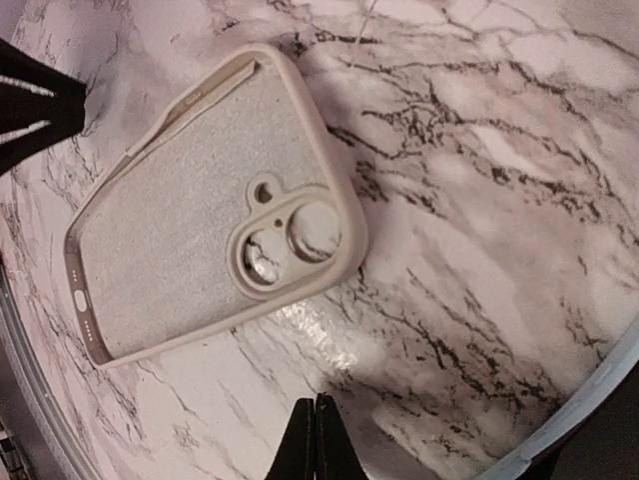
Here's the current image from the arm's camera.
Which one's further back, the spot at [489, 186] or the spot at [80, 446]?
The spot at [80, 446].
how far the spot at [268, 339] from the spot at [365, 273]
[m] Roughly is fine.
0.04 m.
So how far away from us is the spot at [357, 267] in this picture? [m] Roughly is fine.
0.09 m.
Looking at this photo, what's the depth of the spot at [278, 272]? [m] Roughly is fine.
0.10 m.
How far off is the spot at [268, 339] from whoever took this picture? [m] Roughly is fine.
0.10 m.
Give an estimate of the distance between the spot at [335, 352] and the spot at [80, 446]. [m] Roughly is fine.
0.25 m.
